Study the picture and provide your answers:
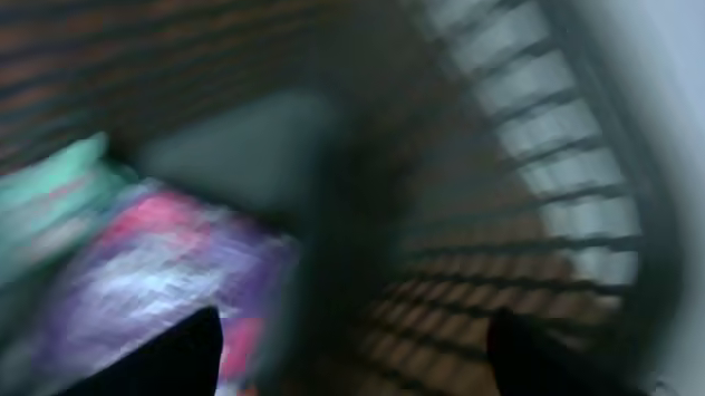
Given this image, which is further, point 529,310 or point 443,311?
point 443,311

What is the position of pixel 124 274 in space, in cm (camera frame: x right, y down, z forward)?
(-15.7, 5.3, 24.9)

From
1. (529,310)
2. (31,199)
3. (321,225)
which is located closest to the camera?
(529,310)

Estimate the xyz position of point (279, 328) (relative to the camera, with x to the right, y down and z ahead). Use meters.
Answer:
(-0.065, 0.117, 0.323)

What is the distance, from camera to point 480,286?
10.09 inches

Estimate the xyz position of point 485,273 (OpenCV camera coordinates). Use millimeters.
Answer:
(96, 55, 261)

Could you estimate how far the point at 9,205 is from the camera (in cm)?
23.6

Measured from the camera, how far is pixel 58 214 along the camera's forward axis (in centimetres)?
24.9

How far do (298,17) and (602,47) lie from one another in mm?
187

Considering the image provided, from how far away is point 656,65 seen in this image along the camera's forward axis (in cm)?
35.4

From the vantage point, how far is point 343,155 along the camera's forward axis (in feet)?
1.216

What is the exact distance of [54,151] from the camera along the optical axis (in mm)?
241

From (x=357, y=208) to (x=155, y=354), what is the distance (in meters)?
0.301

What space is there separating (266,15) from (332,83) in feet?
0.373

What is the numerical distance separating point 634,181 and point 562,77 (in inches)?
2.66

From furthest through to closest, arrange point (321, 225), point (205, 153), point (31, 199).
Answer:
point (321, 225)
point (205, 153)
point (31, 199)

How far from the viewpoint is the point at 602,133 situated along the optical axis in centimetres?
19.5

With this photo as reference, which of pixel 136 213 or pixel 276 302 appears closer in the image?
pixel 136 213

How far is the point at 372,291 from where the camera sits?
1.162 feet

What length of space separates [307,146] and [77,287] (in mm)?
216

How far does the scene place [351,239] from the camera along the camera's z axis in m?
0.360

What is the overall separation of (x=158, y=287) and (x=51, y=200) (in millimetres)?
93

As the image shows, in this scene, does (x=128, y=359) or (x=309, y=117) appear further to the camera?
(x=309, y=117)
